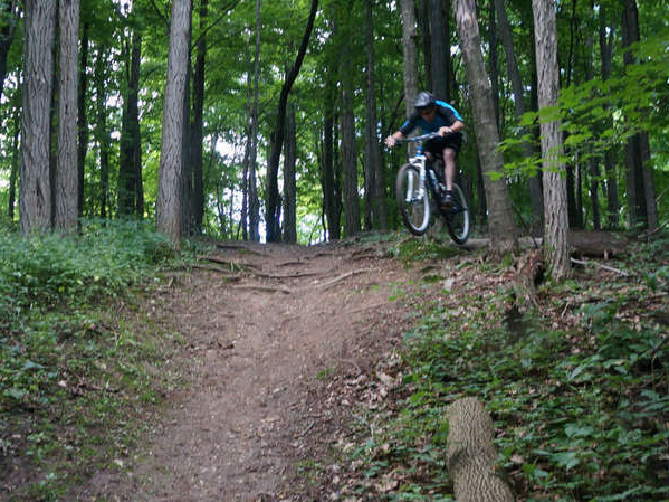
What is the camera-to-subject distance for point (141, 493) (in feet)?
15.5

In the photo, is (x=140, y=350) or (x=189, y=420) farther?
(x=140, y=350)

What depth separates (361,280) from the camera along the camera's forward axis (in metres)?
10.5

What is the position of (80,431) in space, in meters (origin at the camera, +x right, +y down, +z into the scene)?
(-2.36, 1.67, 5.27)

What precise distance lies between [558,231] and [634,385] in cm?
330

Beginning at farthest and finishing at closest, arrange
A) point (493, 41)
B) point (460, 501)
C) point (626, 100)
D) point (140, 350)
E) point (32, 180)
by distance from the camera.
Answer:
point (493, 41) > point (32, 180) > point (140, 350) > point (626, 100) > point (460, 501)

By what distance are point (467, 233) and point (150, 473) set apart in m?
6.02

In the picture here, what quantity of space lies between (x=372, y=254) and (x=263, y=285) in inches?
102

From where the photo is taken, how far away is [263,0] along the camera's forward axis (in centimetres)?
1828

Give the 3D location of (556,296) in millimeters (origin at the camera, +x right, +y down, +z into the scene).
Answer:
(2715, 560, 7019)

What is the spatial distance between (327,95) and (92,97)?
7.80 meters

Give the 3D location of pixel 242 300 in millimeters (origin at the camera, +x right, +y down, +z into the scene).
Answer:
(-1684, 903, 10450)

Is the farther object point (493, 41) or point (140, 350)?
point (493, 41)

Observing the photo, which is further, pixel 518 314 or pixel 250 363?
pixel 250 363

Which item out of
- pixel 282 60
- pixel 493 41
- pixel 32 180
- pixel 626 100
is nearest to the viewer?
pixel 626 100

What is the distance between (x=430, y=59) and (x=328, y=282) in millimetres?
6437

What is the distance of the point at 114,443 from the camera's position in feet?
17.5

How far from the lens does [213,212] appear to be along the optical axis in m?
36.3

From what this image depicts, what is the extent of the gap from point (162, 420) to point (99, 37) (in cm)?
1290

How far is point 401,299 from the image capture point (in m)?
8.52

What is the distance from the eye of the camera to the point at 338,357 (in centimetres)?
711

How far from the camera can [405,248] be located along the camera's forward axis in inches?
443

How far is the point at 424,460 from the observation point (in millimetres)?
4462
